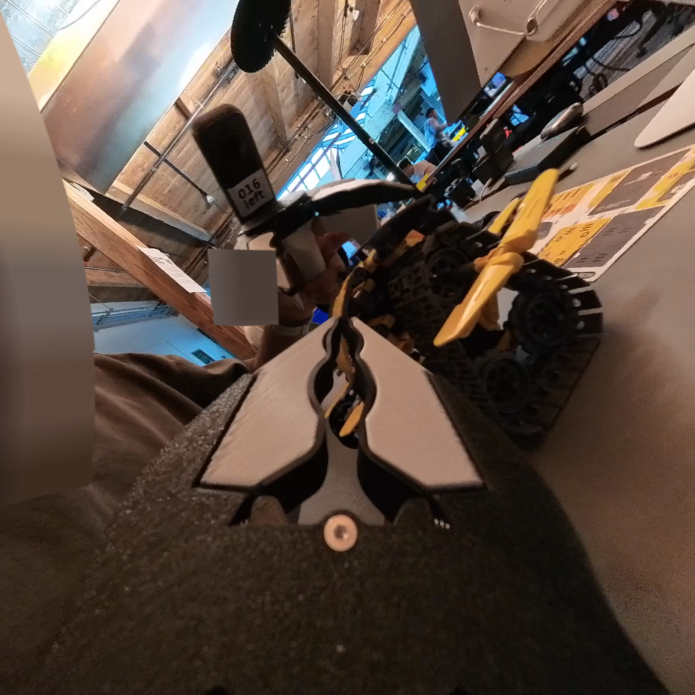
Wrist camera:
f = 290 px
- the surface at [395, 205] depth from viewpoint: 1744 mm.
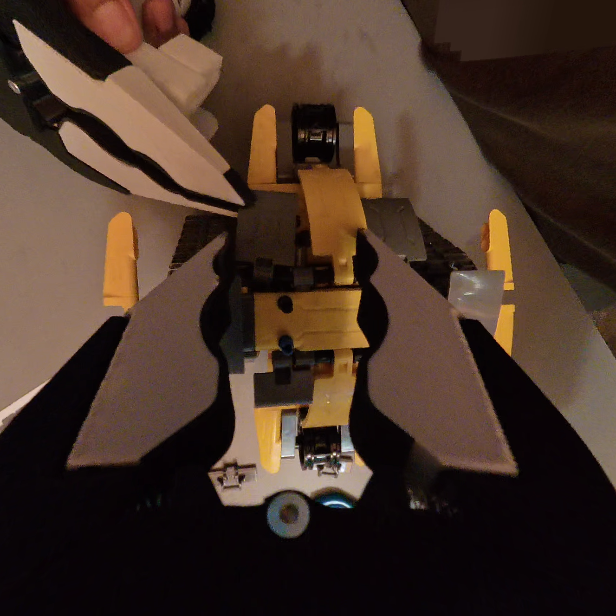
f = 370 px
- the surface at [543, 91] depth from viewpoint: 206 mm.
